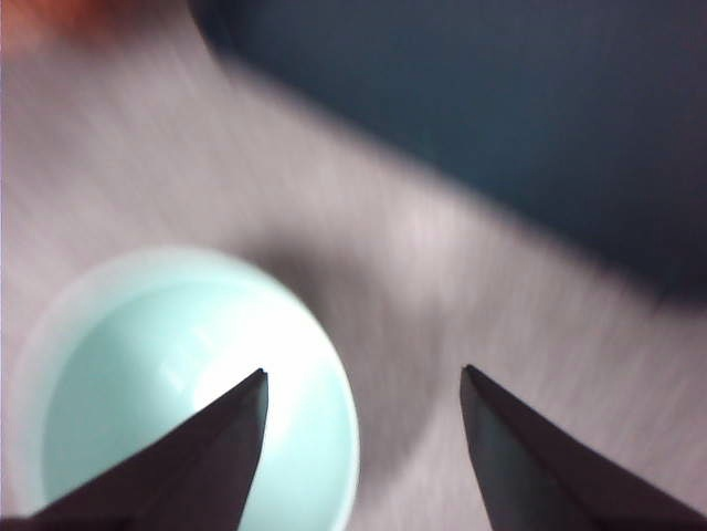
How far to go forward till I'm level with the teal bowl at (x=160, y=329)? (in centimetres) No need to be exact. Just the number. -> 8
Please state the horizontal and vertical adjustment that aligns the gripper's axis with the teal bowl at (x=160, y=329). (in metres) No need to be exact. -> 0.08 left and 0.03 down
